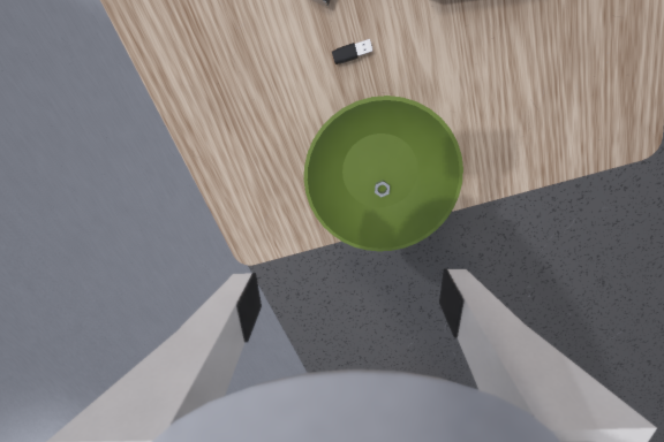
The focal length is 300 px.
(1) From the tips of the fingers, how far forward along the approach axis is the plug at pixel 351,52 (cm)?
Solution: 16.4 cm ahead.
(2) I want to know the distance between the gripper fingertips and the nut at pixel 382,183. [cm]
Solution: About 16.4 cm straight-line.
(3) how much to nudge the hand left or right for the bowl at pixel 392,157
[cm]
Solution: From here, 3.9 cm right.
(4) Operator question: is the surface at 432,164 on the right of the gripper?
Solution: yep
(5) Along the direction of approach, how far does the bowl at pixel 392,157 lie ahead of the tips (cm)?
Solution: I'd say 16.8 cm.
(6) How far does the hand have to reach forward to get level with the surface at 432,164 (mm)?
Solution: It's 158 mm.
